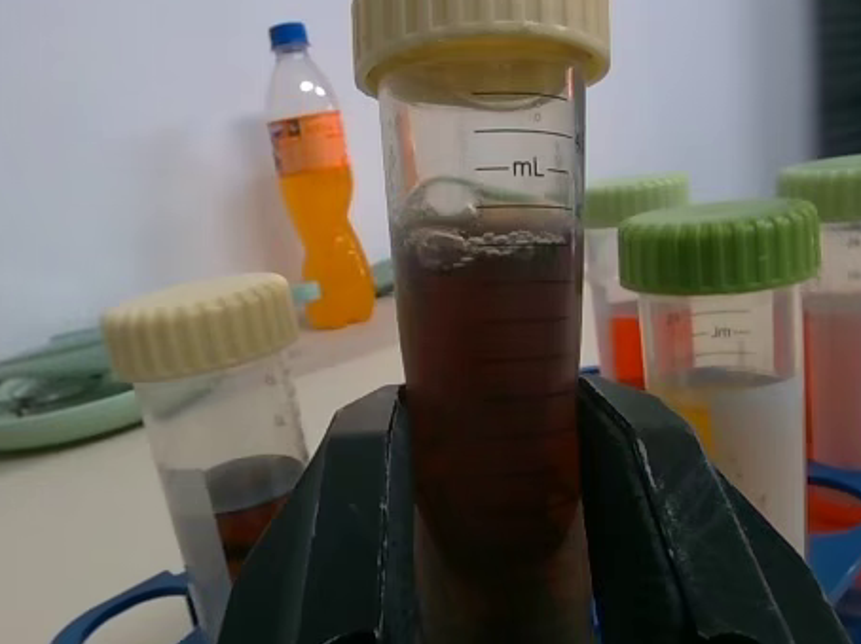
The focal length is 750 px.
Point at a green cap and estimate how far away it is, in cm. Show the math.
Pixel: (723, 247)
Edges: (618, 255), (817, 241)
Size in pixels = √((817 − 618)² + (255 − 241)²) = 199 px
True size ≈ 3.3 cm
Depth = focal length × true size / size in pixels = 750 × 3.3 / 199 = 12.4 cm
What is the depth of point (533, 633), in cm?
9.4
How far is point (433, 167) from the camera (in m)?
0.088
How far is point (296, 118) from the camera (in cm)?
59.8
